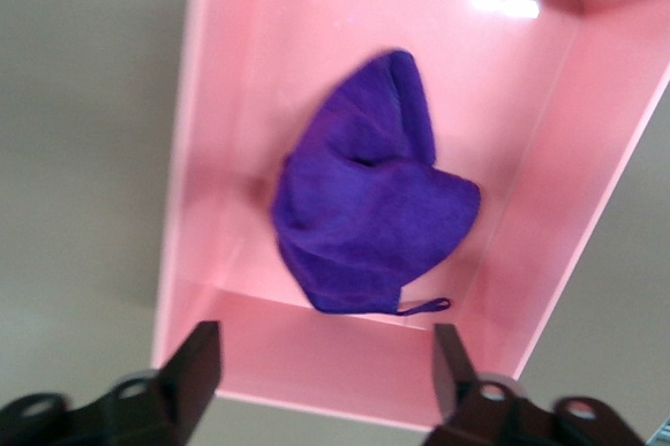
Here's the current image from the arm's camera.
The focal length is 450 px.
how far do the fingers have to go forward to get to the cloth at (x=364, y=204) Close to 14.0 centimetres.
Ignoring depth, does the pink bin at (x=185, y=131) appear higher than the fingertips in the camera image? Yes.
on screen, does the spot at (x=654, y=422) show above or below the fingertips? In the shot, the spot at (x=654, y=422) is below the fingertips.
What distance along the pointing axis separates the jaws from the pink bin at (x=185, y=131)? Roughly 8.4 centimetres.
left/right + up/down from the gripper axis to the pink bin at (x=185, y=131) It's 8.2 centimetres left and 7.5 centimetres up in the gripper's frame.
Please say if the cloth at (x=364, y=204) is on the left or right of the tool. Right, judging by the image.
